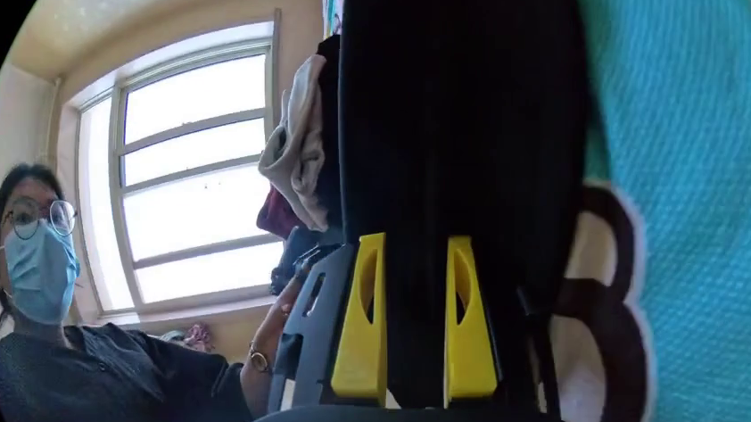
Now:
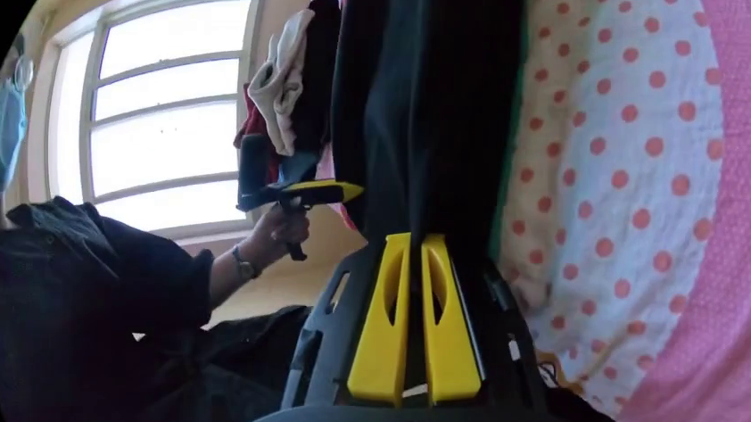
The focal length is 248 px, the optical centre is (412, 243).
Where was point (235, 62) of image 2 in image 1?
[259, 122]
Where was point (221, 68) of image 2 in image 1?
[246, 128]
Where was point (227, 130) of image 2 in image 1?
[259, 192]
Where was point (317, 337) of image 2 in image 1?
on the gripper
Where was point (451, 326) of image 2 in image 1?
moved
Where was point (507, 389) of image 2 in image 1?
on the gripper
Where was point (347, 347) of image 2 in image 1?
on the gripper
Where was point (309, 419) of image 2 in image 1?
on the gripper
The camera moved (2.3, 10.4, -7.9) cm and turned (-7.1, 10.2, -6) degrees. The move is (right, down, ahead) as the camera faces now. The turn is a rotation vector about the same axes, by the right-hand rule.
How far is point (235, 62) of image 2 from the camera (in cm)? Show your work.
In image 1: (259, 122)
Lens distortion: too large to triangulate
Estimated depth ≈ 106.4 cm
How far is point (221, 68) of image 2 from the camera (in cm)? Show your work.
In image 1: (246, 128)
Lens distortion: too large to triangulate
Estimated depth ≈ 103.8 cm
